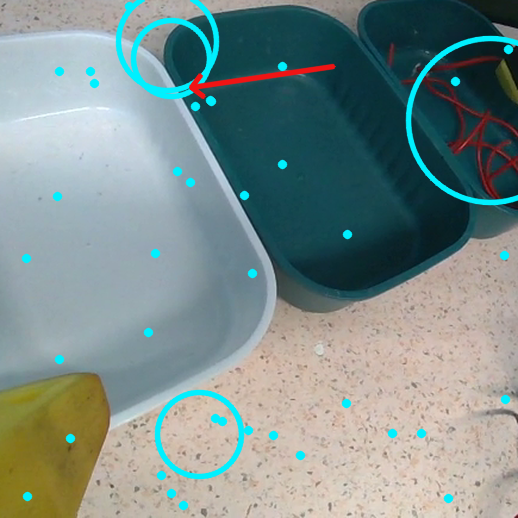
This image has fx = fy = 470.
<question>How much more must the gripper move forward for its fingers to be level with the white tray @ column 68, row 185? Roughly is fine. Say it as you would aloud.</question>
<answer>Nine inches.</answer>
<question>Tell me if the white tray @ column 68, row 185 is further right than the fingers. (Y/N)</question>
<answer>N.</answer>
